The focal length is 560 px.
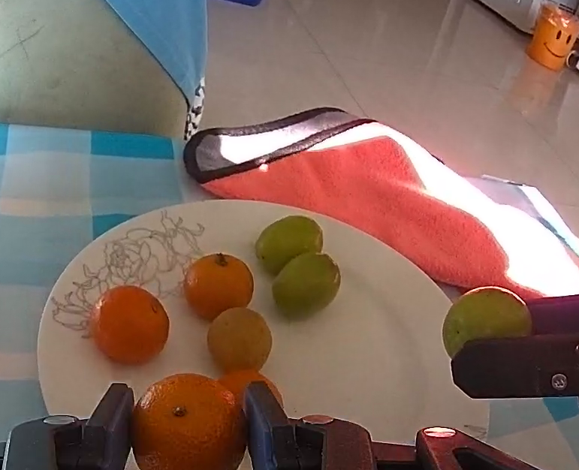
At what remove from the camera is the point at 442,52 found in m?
1.890

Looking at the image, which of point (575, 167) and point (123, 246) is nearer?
point (123, 246)

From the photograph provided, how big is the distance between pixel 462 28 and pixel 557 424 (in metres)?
2.338

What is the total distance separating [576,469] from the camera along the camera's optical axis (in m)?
0.244

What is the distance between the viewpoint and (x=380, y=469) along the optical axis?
95 mm

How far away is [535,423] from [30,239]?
28.3 cm

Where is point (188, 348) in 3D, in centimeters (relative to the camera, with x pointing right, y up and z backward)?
(-4.3, -5.0, -23.8)

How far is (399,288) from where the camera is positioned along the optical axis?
0.965 ft

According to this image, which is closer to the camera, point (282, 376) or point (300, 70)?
point (282, 376)

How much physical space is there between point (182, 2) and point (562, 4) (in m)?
2.620

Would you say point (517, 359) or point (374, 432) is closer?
point (517, 359)

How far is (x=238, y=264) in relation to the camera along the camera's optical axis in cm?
25.3

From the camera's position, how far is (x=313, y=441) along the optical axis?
10.5 cm

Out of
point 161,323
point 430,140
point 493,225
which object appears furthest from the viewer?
point 430,140

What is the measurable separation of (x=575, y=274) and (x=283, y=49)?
1299 millimetres

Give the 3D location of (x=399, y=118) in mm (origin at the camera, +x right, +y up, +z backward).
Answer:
(273, 284, -1339)

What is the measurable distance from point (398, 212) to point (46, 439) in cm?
28.2

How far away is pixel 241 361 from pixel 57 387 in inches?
2.91

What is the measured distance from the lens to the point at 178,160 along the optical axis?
0.362 meters

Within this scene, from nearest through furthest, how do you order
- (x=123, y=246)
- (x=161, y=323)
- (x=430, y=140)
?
(x=161, y=323) < (x=123, y=246) < (x=430, y=140)

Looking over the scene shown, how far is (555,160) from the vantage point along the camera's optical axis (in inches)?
58.29

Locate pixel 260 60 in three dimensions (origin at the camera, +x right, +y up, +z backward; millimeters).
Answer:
(-65, 445, -1386)

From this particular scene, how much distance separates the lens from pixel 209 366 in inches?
9.19
